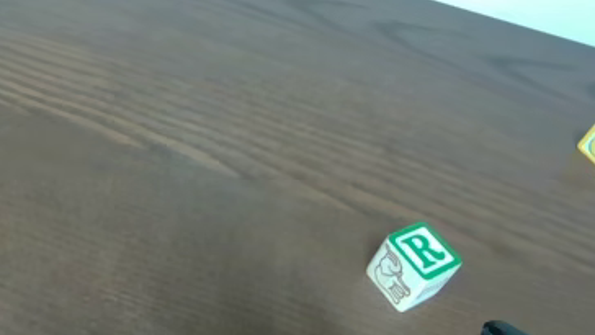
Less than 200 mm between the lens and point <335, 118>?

No.

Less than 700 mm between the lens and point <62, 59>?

Yes.

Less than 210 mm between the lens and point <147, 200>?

No.

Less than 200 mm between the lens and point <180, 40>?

No.

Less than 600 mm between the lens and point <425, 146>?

Yes.

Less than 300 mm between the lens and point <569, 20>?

No.

